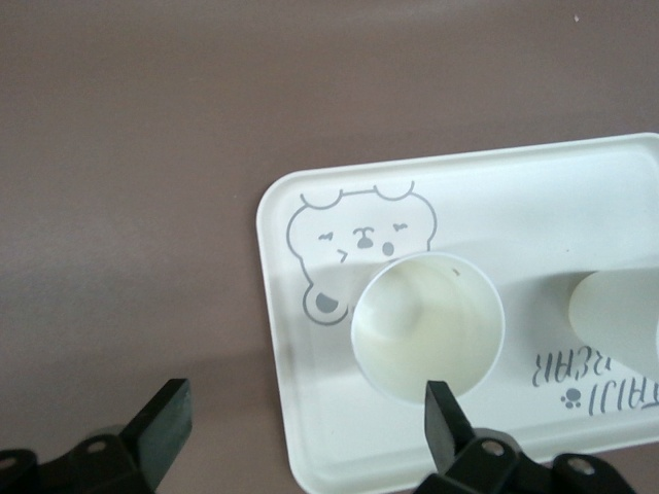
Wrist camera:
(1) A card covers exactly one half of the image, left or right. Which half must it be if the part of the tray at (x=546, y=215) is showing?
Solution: left
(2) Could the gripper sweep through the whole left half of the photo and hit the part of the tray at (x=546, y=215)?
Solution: no
